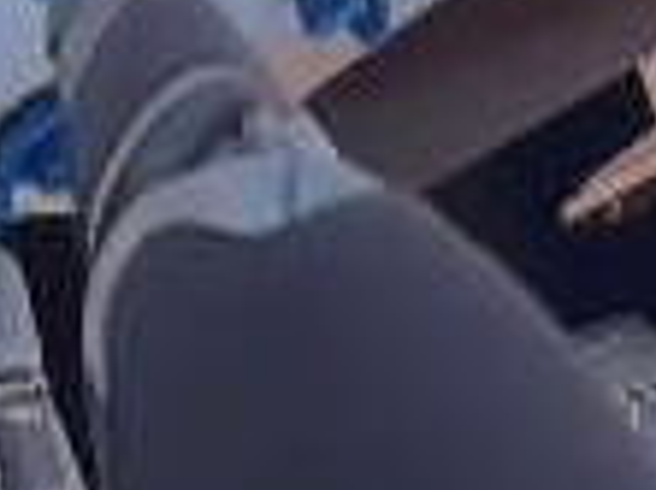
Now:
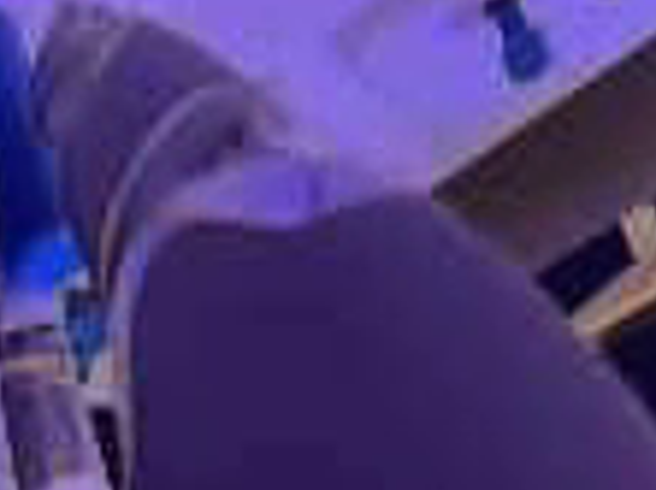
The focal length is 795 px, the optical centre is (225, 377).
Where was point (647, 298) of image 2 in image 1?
out of view
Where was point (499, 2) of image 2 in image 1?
out of view
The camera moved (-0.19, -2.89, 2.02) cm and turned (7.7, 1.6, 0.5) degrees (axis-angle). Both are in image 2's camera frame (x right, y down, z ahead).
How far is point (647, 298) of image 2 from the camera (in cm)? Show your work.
In image 1: out of view, so can't triangulate
Estimated depth ≈ 142.7 cm
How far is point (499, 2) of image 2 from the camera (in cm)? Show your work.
In image 1: out of view, so can't triangulate
Estimated depth ≈ 20.2 cm
